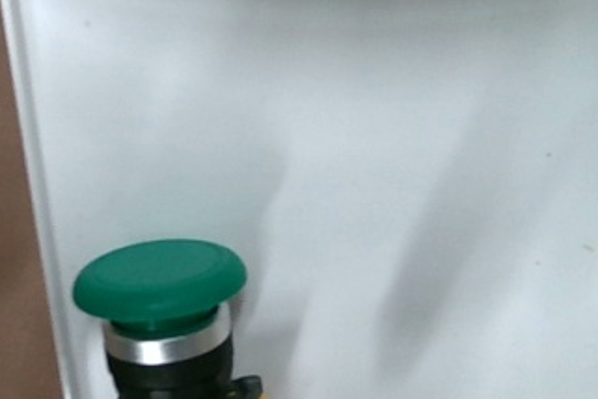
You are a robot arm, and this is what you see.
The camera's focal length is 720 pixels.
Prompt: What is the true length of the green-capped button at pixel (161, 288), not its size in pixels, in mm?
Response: Somewhere around 40 millimetres.

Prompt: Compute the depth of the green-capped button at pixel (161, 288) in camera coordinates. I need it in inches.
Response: The green-capped button at pixel (161, 288) sits about 6.5 inches away.

